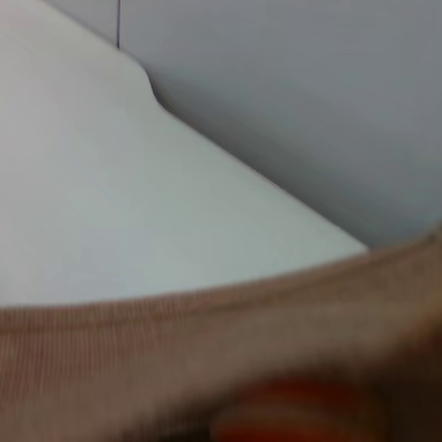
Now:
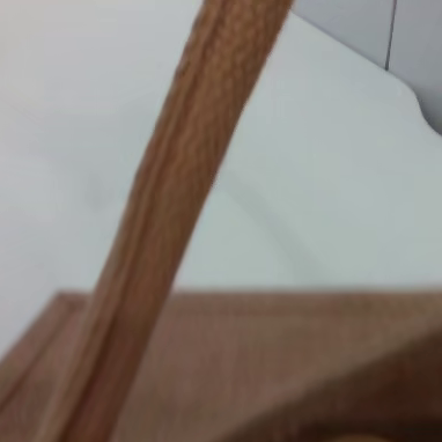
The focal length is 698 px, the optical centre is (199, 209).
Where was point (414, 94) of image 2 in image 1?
[146, 74]
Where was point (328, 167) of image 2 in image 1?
[49, 148]
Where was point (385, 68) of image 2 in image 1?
[116, 45]
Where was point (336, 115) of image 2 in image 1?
[61, 91]
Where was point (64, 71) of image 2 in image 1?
out of view
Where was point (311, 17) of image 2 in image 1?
out of view
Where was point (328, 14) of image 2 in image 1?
out of view
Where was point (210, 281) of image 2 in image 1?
out of view
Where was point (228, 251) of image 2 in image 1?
out of view
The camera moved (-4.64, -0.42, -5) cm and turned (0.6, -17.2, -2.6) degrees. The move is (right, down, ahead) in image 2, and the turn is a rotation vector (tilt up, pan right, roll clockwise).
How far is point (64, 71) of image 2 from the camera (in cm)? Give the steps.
Match in image 1: out of view, so can't triangulate
Estimated depth ≈ 58.3 cm
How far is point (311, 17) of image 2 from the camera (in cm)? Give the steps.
Match in image 1: out of view, so can't triangulate
Estimated depth ≈ 59.7 cm
